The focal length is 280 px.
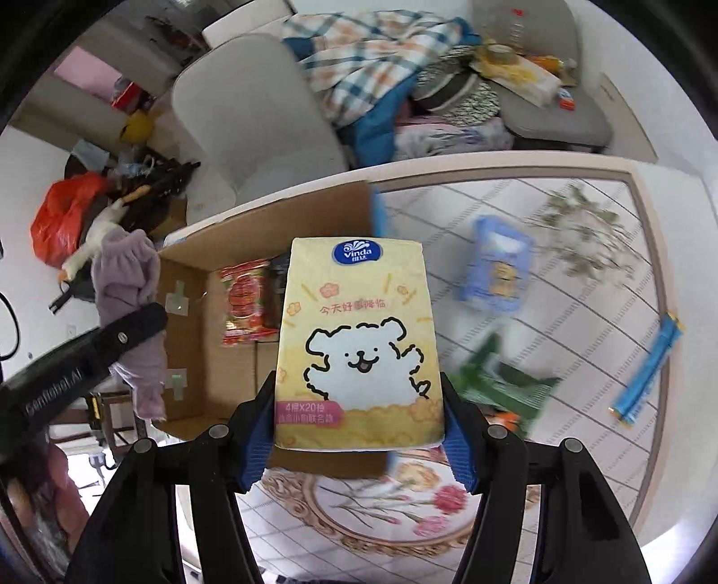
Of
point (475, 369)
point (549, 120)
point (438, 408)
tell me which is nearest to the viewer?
point (438, 408)

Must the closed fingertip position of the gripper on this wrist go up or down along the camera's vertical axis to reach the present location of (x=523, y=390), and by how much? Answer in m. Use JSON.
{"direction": "down", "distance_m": 0.044}

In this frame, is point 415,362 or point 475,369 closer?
point 415,362

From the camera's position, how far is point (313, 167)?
70.6cm

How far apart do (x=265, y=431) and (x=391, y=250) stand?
0.090 meters

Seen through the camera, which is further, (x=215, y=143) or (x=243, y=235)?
(x=215, y=143)

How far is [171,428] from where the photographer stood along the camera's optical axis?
0.279 m

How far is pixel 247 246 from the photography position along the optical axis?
32.8 cm

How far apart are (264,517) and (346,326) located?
0.425m

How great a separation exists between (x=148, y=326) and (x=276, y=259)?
21.4 cm

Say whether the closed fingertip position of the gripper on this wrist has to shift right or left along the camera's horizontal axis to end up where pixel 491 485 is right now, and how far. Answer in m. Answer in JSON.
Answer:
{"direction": "right", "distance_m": 0.032}

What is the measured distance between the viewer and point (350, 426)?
0.091 meters

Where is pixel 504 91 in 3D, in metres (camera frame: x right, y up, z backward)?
(0.448, 0.644, -0.556)

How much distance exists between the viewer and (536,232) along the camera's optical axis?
268mm

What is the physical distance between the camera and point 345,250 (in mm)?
122

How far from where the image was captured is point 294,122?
59.8 cm

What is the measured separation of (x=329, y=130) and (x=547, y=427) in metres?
0.764

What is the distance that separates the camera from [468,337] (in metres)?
0.282

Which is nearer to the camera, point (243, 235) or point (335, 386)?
point (335, 386)

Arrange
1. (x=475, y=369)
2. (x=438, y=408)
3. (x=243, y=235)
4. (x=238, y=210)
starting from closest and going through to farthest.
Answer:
(x=438, y=408)
(x=475, y=369)
(x=243, y=235)
(x=238, y=210)

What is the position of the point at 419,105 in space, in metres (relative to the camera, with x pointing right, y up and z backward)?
(0.194, 0.605, -0.666)

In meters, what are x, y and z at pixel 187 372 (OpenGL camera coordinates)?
(-0.255, -0.102, -0.355)

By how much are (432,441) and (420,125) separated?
2.878ft

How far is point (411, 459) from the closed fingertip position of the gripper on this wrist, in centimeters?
21.8

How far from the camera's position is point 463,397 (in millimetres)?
239

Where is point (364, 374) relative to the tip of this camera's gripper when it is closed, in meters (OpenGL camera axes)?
(0.002, 0.011, 0.030)

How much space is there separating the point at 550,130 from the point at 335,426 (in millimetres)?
880
